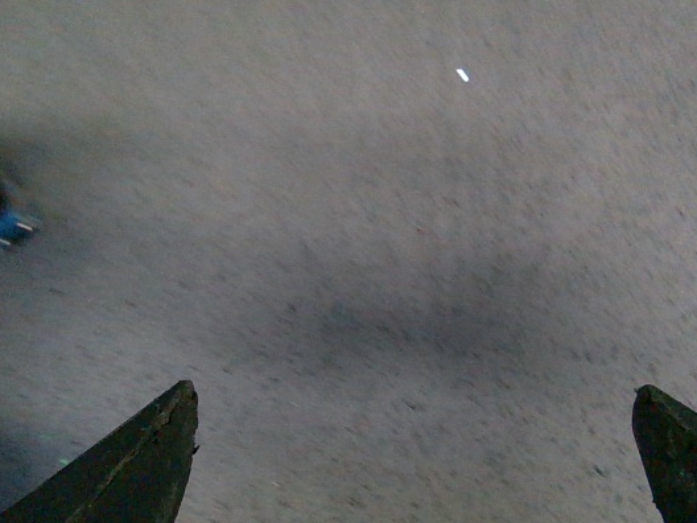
[request] does pixel (185, 155) exceed 50 centimeters in distance from the camera
[reply] nope
[request] What distance is pixel (425, 75) from the camera at?
[reply] around 31.2 centimeters
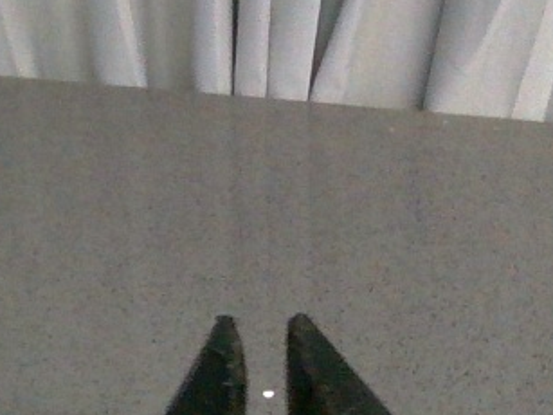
[request] does pixel (145, 202) exceed 38 centimeters in distance from the camera
[reply] yep
[request] What distance is pixel (98, 392) from the camera at?
[reply] around 38.2 centimeters
